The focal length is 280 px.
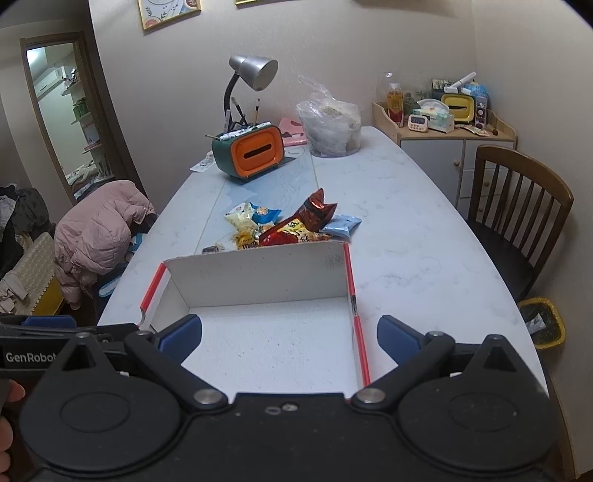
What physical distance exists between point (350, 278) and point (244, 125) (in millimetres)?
725

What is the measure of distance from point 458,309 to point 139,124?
149.4cm

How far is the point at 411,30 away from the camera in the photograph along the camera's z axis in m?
0.846

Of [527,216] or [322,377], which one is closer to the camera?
[322,377]

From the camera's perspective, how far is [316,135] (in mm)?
845

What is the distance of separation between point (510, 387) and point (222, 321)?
416mm

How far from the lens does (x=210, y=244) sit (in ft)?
1.965

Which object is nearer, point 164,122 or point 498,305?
point 498,305

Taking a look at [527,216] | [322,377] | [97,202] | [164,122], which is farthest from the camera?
[164,122]

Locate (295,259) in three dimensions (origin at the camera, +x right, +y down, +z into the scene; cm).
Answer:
(0.5, 0.9, 38.3)

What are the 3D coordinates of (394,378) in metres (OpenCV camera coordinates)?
(0.027, 0.033, 0.063)

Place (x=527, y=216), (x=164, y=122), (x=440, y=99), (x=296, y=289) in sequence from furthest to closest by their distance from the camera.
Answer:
(x=164, y=122) → (x=440, y=99) → (x=527, y=216) → (x=296, y=289)

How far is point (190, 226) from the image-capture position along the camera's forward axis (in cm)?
67.6

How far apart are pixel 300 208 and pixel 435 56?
1082mm

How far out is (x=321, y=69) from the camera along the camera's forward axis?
3.320 ft

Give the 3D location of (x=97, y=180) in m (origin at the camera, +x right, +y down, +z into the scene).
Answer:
(-2.397, -0.889, 2.714)

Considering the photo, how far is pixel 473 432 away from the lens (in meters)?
0.038

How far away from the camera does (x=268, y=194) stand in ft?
2.416

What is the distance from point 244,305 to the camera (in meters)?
0.443

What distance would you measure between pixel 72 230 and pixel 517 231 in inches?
73.79

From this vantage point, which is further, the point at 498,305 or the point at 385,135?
the point at 385,135

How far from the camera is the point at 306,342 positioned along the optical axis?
1.217 feet

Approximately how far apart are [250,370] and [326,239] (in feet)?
0.883
